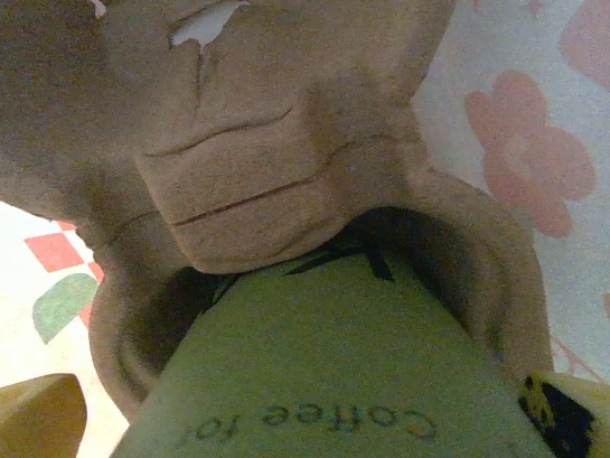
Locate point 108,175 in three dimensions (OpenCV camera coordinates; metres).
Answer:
(-0.042, -0.011, 0.092)

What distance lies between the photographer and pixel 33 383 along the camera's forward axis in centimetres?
8.3

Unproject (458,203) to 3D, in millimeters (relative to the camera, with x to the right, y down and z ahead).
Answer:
(31, -5, 89)

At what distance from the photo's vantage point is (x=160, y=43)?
108mm

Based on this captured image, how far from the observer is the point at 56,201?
89mm

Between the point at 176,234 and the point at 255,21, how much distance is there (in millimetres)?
52

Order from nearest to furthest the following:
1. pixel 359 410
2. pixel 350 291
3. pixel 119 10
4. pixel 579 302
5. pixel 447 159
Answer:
pixel 359 410
pixel 350 291
pixel 119 10
pixel 447 159
pixel 579 302

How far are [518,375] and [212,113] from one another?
3.63 inches

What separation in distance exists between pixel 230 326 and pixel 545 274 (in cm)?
11.3

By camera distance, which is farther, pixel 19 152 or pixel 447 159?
pixel 447 159

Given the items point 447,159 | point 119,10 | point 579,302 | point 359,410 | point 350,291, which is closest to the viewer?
point 359,410

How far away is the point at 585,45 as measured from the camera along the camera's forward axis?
11.3 centimetres

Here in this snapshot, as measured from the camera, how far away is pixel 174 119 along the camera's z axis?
94 millimetres

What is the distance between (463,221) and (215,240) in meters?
0.05

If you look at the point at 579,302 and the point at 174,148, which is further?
the point at 579,302

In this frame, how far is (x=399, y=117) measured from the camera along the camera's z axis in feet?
0.27

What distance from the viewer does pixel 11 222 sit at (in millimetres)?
135

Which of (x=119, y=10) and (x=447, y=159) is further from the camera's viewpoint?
(x=447, y=159)

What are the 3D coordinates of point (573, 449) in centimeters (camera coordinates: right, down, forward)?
(4.7, 3.9, 7.7)

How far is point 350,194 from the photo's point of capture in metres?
0.09

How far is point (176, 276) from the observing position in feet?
0.33
